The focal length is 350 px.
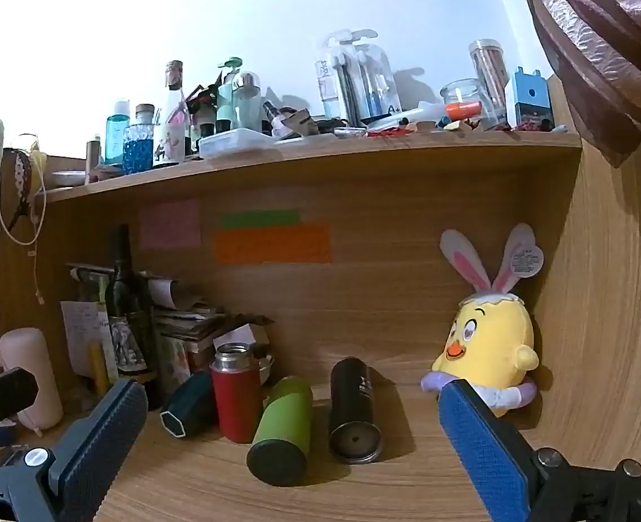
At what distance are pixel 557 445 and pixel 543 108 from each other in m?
0.401

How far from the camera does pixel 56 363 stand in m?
0.481

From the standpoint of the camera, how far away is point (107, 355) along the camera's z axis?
1.636 feet

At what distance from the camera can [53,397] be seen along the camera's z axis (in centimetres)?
38.6

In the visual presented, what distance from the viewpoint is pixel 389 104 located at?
19.48 inches

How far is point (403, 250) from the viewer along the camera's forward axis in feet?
1.814

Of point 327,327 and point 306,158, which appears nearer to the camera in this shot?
point 306,158

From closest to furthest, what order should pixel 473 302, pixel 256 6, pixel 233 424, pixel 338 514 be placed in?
pixel 338 514
pixel 233 424
pixel 473 302
pixel 256 6

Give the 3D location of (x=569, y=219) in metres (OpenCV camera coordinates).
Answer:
(0.293, -0.054, 0.329)

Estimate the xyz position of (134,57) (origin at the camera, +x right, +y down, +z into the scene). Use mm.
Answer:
(-424, -494, 632)

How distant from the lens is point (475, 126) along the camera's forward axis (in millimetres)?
325

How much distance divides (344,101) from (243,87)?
15.5 centimetres

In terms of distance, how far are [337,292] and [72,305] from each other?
48.0 cm

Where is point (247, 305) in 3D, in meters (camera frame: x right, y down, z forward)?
(-0.133, 0.080, 0.620)

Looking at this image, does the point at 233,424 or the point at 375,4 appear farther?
the point at 375,4

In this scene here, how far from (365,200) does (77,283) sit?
556 mm

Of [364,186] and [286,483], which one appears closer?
[286,483]

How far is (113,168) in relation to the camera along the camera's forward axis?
0.443m

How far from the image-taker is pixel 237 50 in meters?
0.584

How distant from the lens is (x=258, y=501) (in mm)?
297

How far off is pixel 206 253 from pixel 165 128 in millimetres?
273

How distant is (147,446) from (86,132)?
29.34 inches

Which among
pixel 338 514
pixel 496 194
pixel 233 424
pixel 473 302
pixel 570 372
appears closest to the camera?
pixel 338 514
